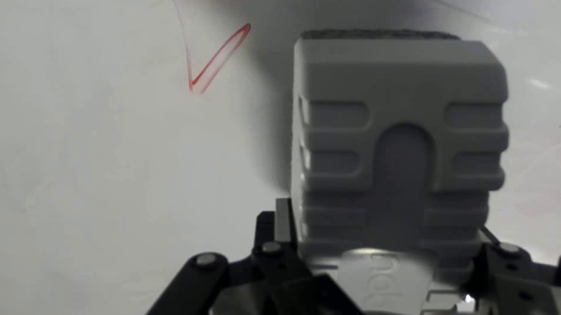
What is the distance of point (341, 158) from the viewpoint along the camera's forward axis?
11.5cm

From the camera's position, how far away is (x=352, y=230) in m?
0.122

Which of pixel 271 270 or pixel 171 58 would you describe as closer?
pixel 271 270

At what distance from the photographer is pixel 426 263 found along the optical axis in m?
0.125

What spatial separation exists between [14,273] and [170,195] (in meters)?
0.180

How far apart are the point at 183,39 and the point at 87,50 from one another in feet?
0.207

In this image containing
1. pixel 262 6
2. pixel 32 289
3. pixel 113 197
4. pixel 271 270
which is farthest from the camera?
pixel 32 289

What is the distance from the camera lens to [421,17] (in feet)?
0.652

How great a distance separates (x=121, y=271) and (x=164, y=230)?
0.201 ft

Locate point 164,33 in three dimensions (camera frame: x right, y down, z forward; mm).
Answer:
(-65, -70, 231)

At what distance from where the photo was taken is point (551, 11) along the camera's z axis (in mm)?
186

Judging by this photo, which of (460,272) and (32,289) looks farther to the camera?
(32,289)

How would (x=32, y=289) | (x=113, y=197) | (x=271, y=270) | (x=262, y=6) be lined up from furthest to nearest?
1. (x=32, y=289)
2. (x=113, y=197)
3. (x=262, y=6)
4. (x=271, y=270)

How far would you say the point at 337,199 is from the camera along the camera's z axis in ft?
0.392

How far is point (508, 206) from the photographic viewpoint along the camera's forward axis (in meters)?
0.222

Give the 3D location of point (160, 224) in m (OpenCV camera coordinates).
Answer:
(-0.084, 0.048, 0.284)

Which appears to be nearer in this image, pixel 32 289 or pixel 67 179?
pixel 67 179

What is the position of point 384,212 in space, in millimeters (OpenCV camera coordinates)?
(31, 17, 120)

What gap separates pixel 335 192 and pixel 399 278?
0.120ft

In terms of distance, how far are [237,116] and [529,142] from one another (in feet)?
0.517

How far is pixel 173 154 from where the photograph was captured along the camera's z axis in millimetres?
259

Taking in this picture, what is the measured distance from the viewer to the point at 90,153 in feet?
0.899

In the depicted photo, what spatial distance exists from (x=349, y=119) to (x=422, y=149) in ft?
0.075
